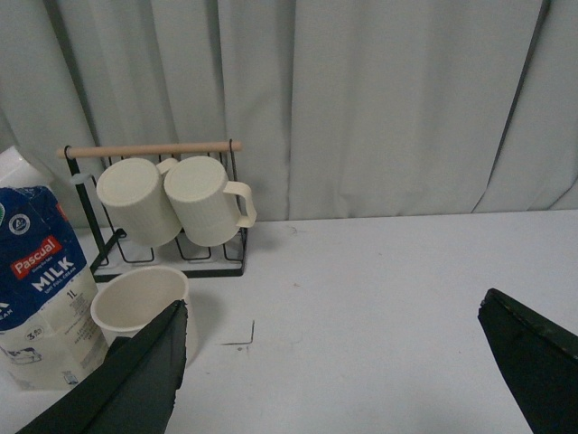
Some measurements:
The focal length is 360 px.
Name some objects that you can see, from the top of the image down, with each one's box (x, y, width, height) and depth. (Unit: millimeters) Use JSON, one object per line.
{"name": "grey curtain", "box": [0, 0, 578, 226], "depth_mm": 506}
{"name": "black metal mug rack", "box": [59, 140, 189, 142], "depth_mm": 532}
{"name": "white mug", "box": [0, 146, 53, 42], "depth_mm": 462}
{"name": "white mug", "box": [164, 156, 92, 91], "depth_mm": 417}
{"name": "white mug", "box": [97, 158, 85, 89], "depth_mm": 414}
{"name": "milk carton", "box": [0, 186, 107, 204], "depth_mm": 320}
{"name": "white mug", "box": [90, 266, 109, 99], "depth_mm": 396}

